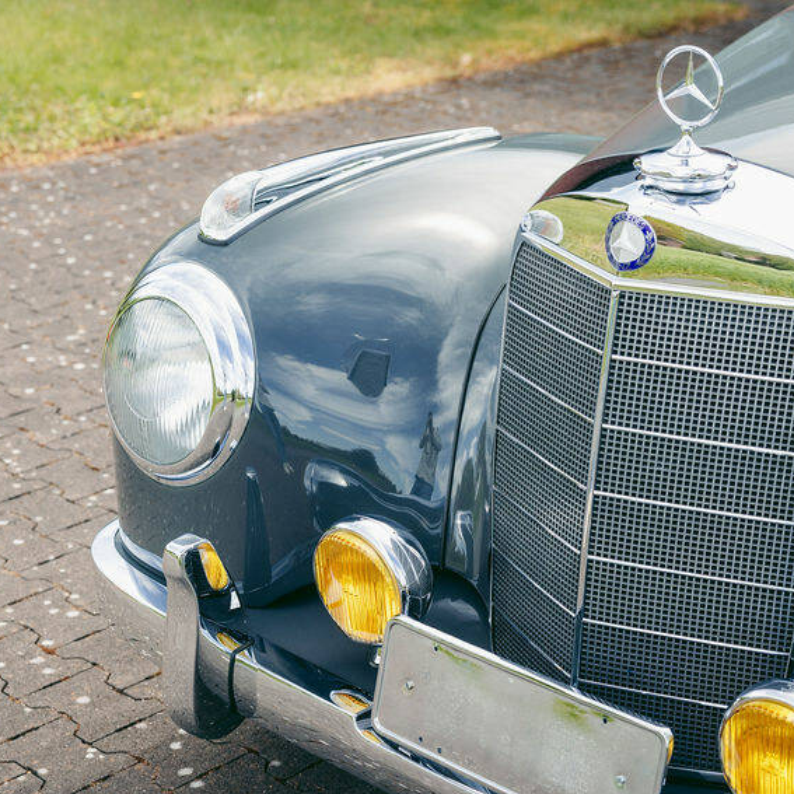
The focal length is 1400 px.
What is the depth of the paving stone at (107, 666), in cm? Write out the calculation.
Edge pixels: (44, 646), (156, 653)
Actual span ≈ 27.8 cm
Span in pixels = √((156 - 44)² + (653 - 646)²) = 112 px
Depth = focal length × actual span / span in pixels = 1400 × 27.8 / 112 = 347.5 cm
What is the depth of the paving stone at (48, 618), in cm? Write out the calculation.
Edge pixels: (7, 625), (95, 596)
Actual span ≈ 24.0 cm
Span in pixels = √((95 - 7)² + (625 - 596)²) = 93 px
Depth = focal length × actual span / span in pixels = 1400 × 24.0 / 93 = 361.3 cm
